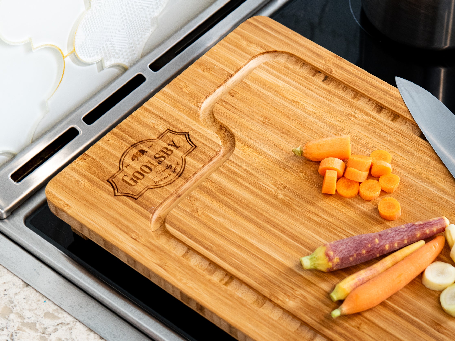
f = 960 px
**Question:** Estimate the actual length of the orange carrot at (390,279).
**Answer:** about 11.7 centimetres

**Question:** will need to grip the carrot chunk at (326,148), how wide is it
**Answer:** about 1.8 centimetres

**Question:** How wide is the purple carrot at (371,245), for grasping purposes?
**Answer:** about 2.1 centimetres

